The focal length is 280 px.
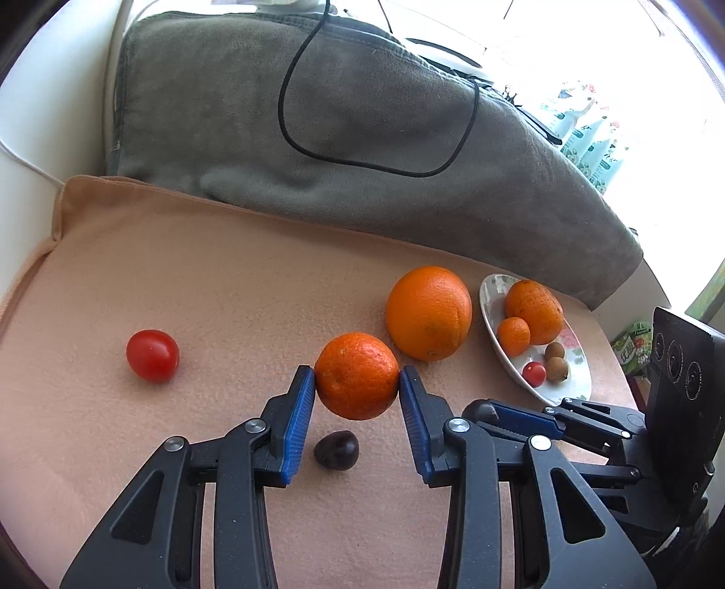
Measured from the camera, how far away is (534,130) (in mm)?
206

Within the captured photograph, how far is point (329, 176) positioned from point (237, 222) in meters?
0.094

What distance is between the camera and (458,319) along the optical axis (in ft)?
0.586

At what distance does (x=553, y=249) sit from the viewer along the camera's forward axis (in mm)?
314

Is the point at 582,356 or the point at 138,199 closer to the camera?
the point at 138,199

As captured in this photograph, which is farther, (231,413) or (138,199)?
(138,199)

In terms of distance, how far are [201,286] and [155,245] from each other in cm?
6.6

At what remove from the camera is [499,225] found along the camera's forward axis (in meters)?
0.270

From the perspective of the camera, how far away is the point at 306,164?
220mm

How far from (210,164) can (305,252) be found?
0.131 meters

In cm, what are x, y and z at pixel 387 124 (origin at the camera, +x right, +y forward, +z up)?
(2.5, 19.4, 14.5)

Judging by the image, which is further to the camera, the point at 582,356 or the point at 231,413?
the point at 582,356

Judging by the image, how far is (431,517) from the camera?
12.6 cm

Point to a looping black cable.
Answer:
(355, 163)

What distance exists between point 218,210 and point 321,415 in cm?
20.3

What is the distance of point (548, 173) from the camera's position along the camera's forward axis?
0.734ft

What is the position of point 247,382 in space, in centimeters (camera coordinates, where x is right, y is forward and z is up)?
(-6.5, 15.1, -4.8)

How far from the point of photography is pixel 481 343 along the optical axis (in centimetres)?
24.5

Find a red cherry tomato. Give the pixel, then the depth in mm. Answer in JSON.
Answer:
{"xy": [152, 354], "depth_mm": 118}

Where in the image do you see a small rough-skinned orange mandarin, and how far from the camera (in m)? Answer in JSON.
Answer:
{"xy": [356, 375], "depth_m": 0.111}
